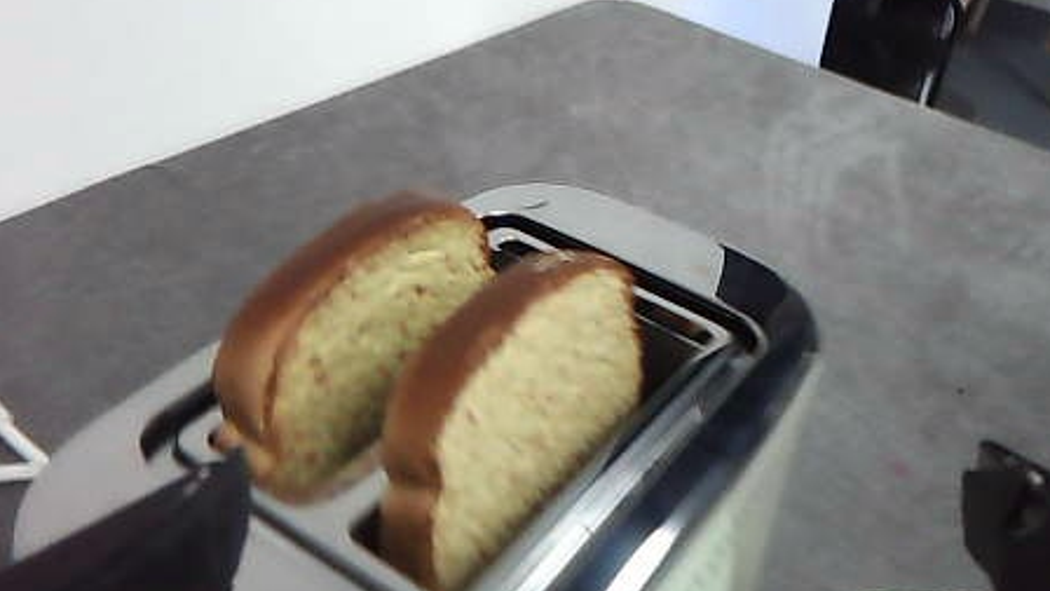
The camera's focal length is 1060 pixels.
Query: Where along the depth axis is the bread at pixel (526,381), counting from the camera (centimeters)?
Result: Its depth is about 29.6 centimeters.
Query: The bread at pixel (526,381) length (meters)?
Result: My estimate is 0.105 meters.
